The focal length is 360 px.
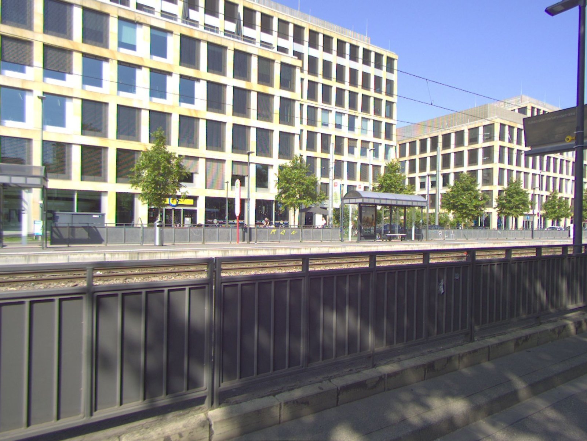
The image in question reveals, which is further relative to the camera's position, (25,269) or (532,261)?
(532,261)

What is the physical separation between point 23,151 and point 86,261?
23636 millimetres

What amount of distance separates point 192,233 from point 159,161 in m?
11.9

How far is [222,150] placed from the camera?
36.9 meters

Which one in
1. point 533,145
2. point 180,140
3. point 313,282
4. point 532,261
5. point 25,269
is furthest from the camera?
point 180,140

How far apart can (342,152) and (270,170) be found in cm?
2242

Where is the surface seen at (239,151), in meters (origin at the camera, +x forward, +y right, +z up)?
(38.11, -5.77, 7.01)

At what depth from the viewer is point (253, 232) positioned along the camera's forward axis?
19136 mm

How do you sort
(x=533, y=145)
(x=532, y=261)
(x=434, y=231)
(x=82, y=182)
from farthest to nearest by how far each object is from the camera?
(x=82, y=182) → (x=434, y=231) → (x=532, y=261) → (x=533, y=145)

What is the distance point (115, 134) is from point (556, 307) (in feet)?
112

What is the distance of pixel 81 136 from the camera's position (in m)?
30.2

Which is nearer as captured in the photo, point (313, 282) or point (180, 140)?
point (313, 282)

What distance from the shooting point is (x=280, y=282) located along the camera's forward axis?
6.40 metres

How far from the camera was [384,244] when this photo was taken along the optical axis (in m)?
18.2

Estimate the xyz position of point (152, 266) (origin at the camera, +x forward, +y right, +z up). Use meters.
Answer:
(11.48, -4.53, -1.41)

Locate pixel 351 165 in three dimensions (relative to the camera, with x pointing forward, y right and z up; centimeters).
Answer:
(6032, 962, 878)

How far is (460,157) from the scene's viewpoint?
68649 millimetres

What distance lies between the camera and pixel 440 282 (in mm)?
3667

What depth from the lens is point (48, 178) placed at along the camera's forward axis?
2902 cm

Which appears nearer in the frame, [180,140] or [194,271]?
[194,271]

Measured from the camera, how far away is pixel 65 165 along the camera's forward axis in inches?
1177

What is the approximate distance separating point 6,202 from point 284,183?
22119 mm

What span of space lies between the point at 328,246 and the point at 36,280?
1093 cm
